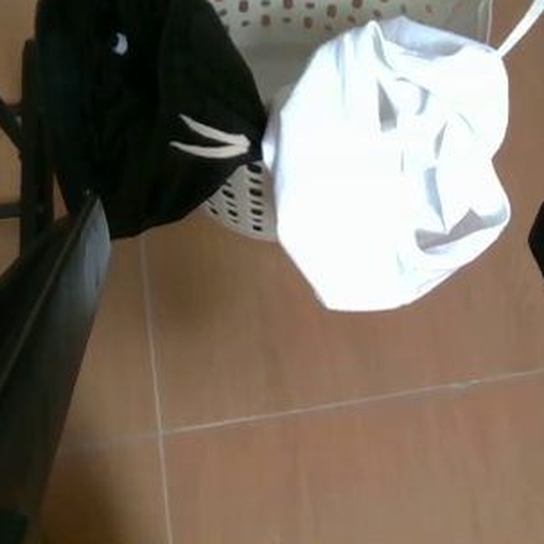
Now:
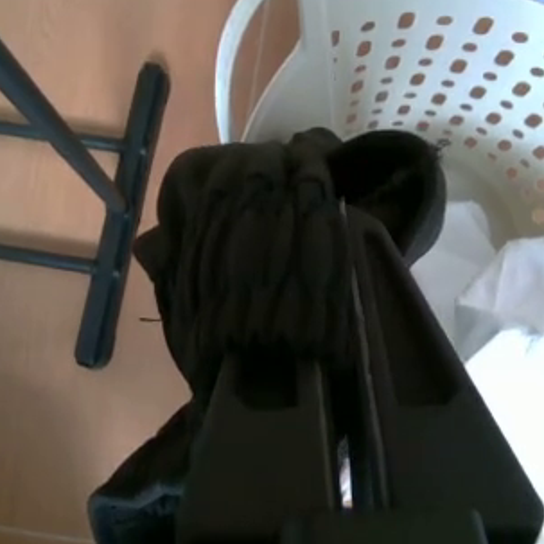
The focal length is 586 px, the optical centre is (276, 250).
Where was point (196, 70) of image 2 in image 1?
hidden
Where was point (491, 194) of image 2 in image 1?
hidden
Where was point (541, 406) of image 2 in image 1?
[355, 76]
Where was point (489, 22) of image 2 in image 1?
out of view
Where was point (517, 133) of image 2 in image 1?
out of view
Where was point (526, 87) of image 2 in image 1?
out of view
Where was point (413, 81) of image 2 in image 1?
out of view
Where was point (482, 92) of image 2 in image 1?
out of view
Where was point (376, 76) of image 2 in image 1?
out of view
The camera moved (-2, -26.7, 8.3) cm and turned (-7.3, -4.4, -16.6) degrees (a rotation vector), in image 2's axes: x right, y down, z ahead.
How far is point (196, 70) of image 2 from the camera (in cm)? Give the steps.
Match in image 1: hidden, so can't triangulate
Estimated depth ≈ 80.4 cm
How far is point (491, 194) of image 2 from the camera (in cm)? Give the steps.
Match in image 1: hidden, so can't triangulate
Estimated depth ≈ 72.1 cm
